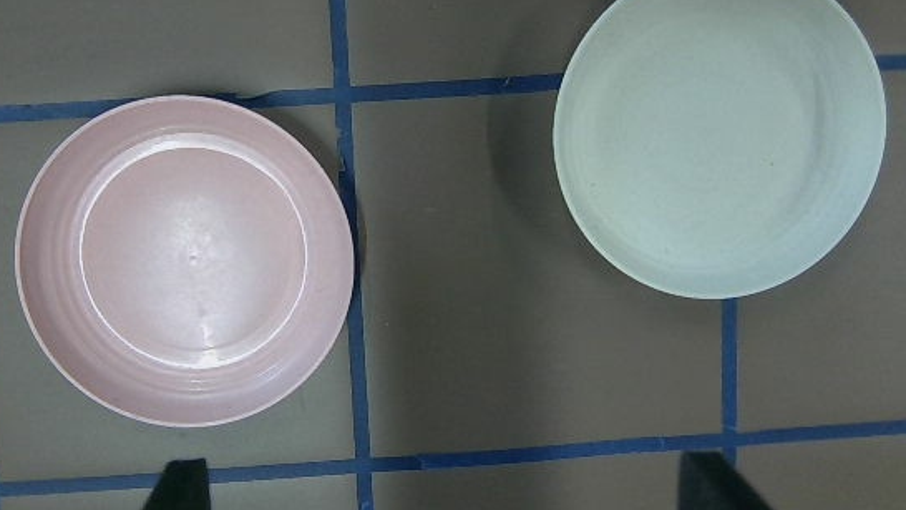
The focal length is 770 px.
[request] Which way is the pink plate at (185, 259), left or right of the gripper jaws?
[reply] left
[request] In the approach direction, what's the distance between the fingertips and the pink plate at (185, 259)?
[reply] 32.7 centimetres
